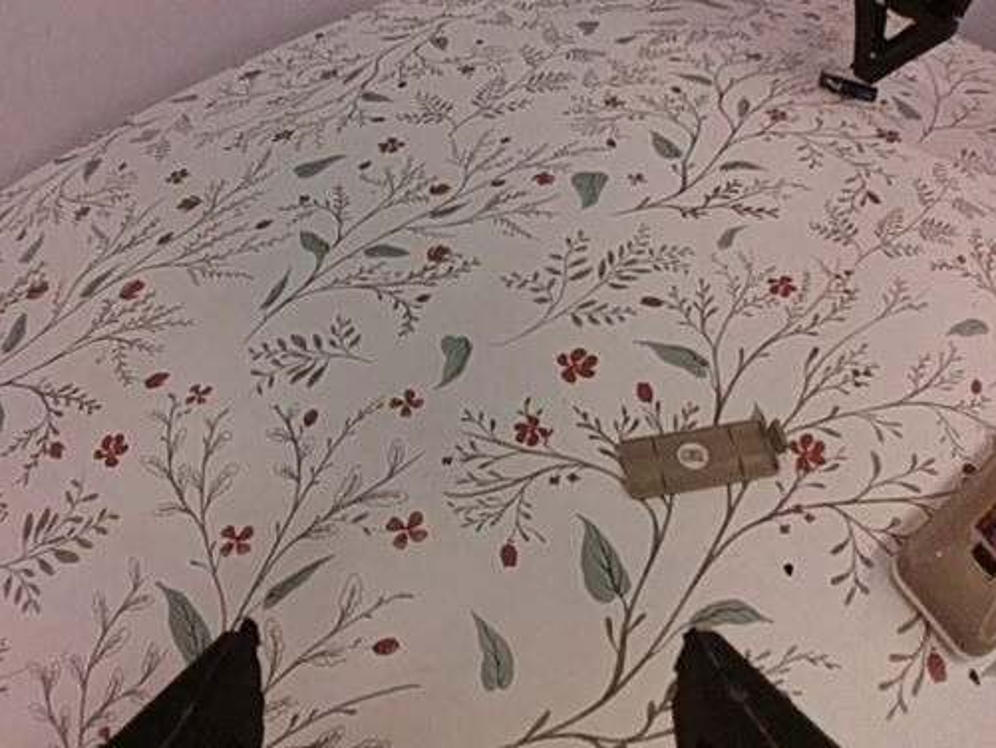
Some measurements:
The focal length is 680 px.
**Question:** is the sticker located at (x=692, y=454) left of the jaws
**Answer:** no

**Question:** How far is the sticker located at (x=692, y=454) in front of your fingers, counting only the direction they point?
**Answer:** ~12.3 cm

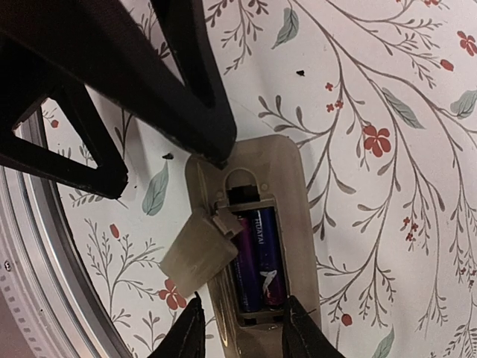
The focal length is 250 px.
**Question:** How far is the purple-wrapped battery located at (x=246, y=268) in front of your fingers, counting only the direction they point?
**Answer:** ~1.1 cm

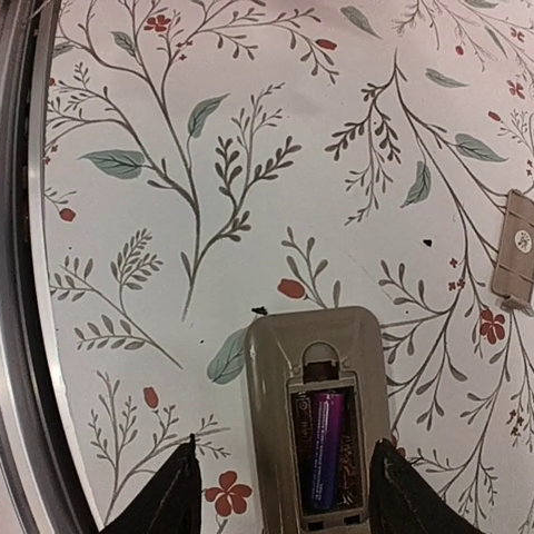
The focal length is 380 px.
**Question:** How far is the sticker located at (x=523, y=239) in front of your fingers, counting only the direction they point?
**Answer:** ~8.4 cm

